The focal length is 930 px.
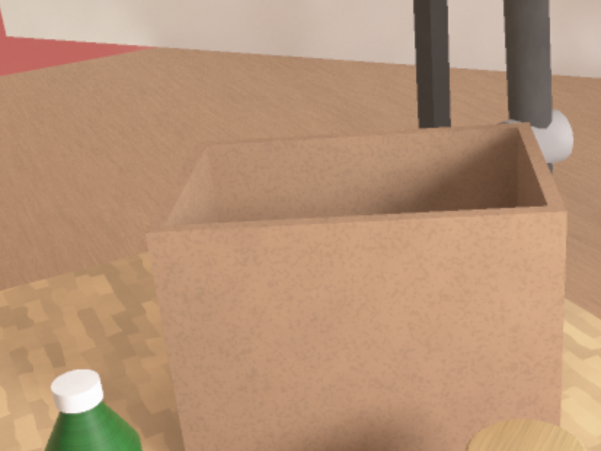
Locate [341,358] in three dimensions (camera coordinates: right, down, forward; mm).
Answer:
(31, 102, 707)

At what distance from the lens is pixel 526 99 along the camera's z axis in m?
0.854

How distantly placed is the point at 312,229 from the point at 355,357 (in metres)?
0.111

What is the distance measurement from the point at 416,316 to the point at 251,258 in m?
0.130

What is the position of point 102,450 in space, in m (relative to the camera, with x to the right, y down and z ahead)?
(-0.124, 0.141, 0.583)

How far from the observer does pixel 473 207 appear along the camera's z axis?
84.9cm

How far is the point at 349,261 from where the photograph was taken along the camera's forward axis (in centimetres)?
67.2

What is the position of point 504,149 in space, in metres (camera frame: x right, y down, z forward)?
(0.181, -0.068, 0.824)

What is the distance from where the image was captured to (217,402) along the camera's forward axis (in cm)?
73.4

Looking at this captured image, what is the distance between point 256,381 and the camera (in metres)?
0.722

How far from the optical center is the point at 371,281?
0.678m

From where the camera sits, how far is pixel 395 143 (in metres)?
0.831

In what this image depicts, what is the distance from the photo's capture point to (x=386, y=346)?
27.53 inches

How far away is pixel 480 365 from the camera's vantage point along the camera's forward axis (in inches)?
27.51
